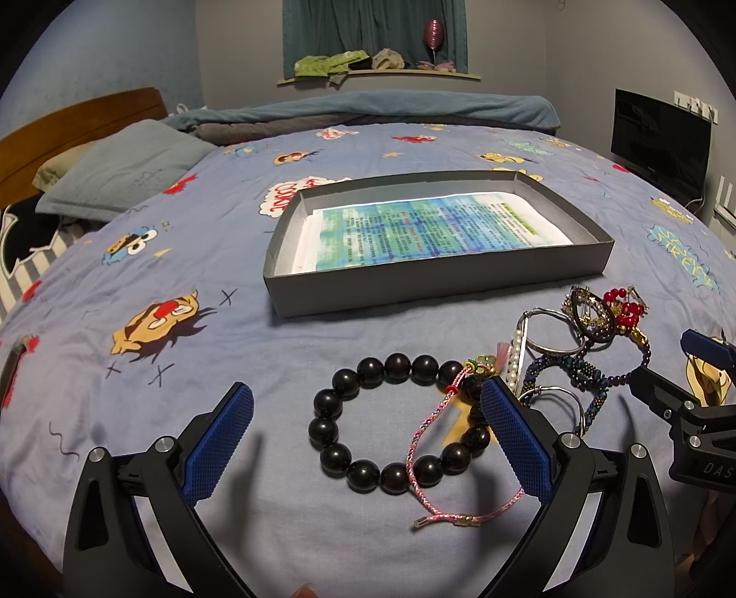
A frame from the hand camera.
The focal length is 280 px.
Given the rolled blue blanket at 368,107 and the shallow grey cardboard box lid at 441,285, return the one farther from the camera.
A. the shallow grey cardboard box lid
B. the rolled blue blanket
B.
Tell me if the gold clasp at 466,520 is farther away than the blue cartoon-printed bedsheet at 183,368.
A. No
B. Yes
A.
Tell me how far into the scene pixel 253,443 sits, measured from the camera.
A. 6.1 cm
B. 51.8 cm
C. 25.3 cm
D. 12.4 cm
D.
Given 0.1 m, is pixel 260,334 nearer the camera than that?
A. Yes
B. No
B.
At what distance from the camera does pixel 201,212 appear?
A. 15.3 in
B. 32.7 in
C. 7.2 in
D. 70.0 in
A.
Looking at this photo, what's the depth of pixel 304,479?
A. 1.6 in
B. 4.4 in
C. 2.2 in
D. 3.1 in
B.
